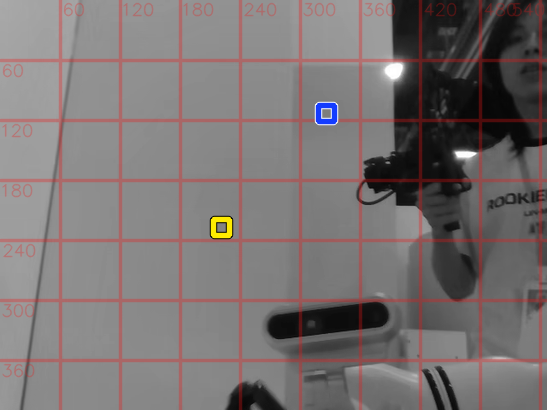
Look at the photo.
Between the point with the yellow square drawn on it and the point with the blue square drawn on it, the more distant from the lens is the point with the blue square drawn on it.
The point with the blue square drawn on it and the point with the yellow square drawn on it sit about 1177 mm from each other.
